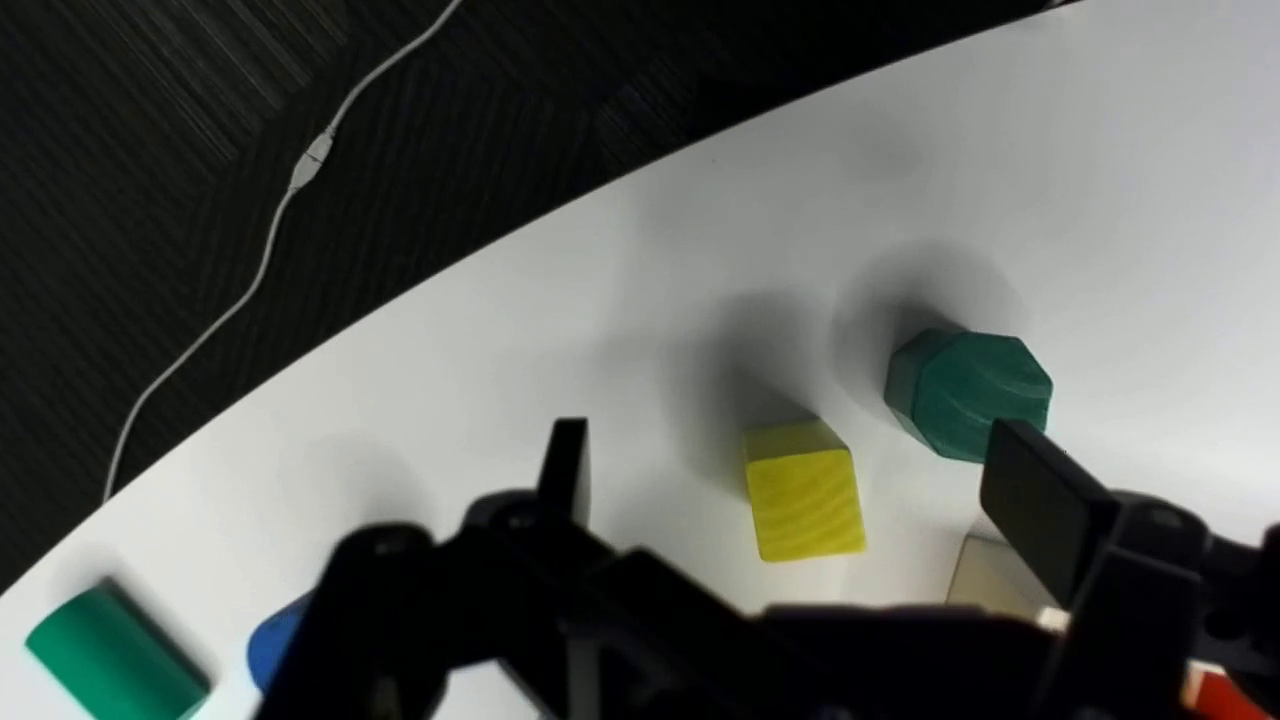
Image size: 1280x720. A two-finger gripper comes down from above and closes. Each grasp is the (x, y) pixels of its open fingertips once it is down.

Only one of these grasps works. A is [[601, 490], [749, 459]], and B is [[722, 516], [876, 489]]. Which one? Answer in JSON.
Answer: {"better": "B", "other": "finger_hits_object"}

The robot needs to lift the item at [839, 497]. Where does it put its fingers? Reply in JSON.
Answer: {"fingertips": [[713, 493], [877, 468]]}

